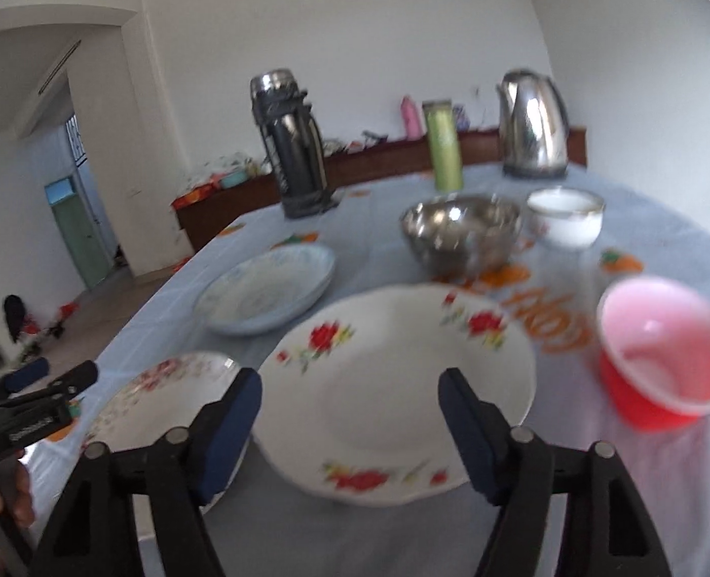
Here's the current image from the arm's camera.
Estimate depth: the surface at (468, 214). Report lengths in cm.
about 32.7cm
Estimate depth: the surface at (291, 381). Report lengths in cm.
about 20.9cm
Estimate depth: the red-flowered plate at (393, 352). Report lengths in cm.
about 23.0cm
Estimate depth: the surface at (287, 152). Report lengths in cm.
about 58.2cm
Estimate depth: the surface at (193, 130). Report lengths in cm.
about 248.4cm
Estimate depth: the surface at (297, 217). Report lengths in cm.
about 65.1cm
